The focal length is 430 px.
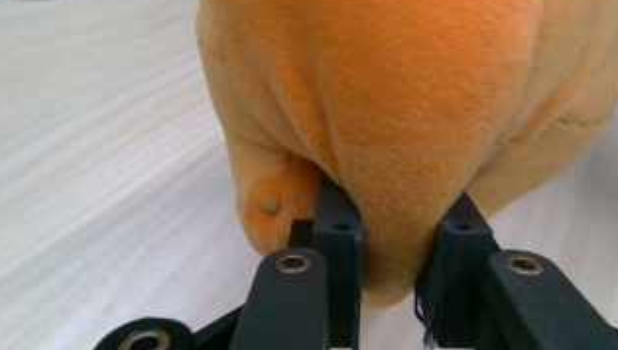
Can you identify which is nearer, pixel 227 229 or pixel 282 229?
pixel 282 229

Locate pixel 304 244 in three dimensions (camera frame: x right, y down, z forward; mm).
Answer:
(-1, 14, 87)

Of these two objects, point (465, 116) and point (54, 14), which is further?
point (54, 14)

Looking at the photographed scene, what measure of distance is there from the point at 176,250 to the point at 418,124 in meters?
0.15

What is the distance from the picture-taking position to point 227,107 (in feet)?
0.31

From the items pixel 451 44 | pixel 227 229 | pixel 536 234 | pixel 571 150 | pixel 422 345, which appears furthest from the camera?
pixel 536 234

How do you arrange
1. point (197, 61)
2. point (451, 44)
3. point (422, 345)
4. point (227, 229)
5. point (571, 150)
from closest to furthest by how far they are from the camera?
point (451, 44) → point (571, 150) → point (422, 345) → point (227, 229) → point (197, 61)

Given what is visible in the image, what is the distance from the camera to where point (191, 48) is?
1.025 ft

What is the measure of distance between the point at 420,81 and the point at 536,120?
3.6 centimetres

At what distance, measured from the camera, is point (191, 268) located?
7.55 inches

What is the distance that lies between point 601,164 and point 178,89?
29.0 cm

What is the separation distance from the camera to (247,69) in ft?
0.27

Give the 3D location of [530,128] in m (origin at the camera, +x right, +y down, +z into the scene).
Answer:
(0.048, -0.010, 0.088)

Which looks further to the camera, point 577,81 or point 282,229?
point 282,229

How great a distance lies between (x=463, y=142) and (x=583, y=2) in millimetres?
43

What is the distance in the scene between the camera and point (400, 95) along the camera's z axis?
7.0 centimetres

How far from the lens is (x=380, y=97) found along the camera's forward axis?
0.07m

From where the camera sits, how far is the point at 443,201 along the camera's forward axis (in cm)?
7.9

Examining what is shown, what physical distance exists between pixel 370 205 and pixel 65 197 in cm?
17.9

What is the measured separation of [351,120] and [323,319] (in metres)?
0.03

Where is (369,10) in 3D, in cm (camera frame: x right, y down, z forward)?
(1.0, -2.6, 6.7)

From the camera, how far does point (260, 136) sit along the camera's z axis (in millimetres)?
96

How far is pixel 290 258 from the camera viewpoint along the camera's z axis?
2.89 inches
